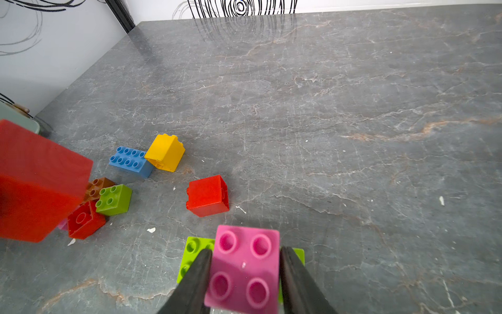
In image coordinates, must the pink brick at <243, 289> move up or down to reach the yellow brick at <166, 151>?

up

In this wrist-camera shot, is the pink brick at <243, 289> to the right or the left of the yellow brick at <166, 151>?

right

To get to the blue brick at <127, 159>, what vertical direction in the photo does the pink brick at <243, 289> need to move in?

up

